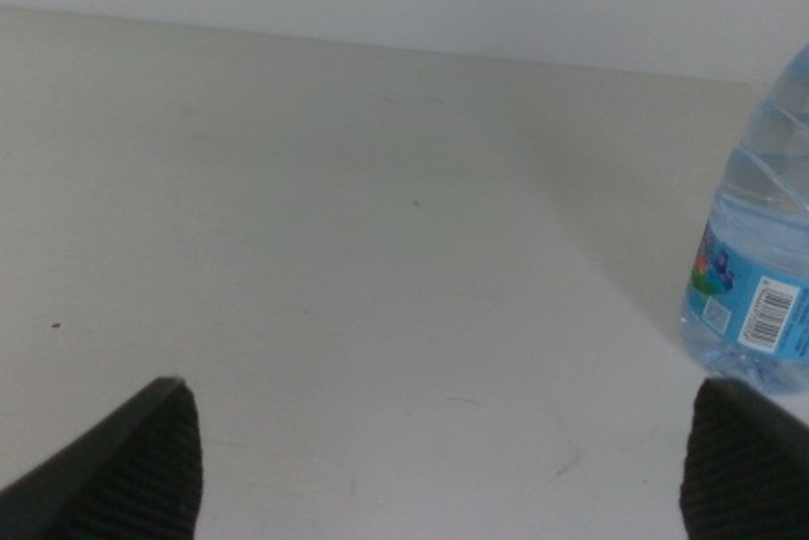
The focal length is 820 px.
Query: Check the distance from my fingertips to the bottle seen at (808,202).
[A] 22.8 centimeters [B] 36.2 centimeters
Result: [A]
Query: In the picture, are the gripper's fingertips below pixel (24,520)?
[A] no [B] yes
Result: [A]
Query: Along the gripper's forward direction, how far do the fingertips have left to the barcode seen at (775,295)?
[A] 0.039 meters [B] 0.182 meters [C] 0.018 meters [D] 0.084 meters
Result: [B]
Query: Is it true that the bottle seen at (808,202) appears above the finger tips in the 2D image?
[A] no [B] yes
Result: [B]
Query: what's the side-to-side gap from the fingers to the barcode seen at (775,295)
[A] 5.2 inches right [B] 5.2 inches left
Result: [A]
